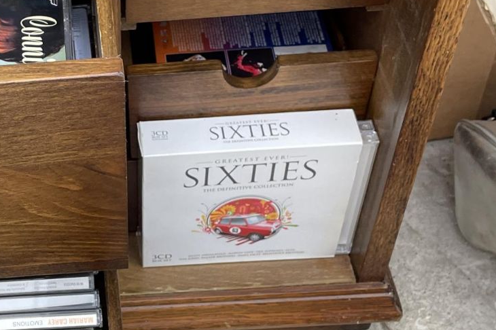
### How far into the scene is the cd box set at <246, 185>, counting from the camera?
Around 95.2cm

